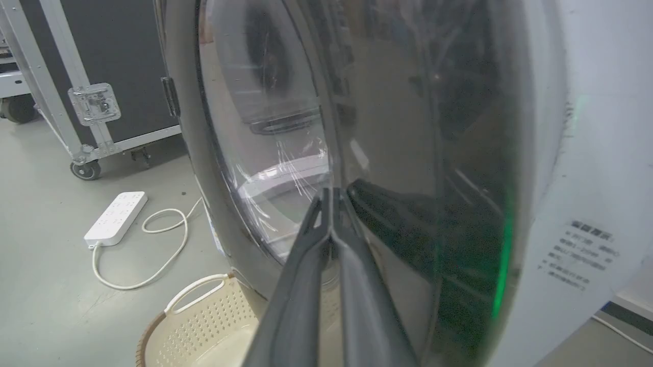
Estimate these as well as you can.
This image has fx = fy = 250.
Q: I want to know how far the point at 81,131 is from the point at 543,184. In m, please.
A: approx. 1.195 m
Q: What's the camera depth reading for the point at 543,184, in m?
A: approx. 0.152 m
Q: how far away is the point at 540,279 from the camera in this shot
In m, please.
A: approx. 0.170 m
